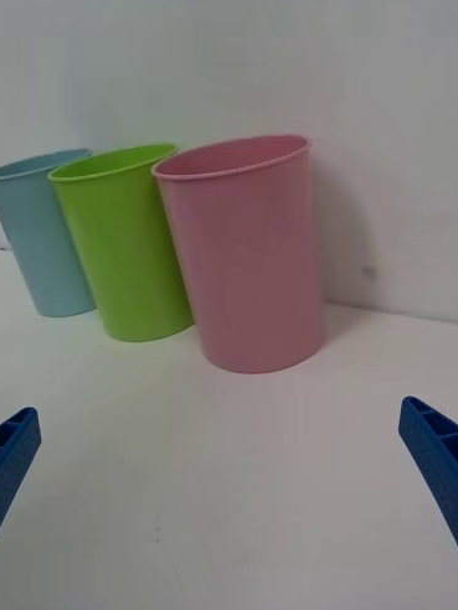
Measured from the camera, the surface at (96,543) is 370 millimetres away.
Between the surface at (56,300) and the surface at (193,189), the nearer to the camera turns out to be the surface at (193,189).
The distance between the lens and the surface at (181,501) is 391 millimetres.
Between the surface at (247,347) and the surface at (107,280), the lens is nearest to the surface at (247,347).
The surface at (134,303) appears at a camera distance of 592 millimetres.
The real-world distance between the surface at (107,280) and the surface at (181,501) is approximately 287 millimetres.
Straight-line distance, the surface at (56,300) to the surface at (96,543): 417 millimetres.
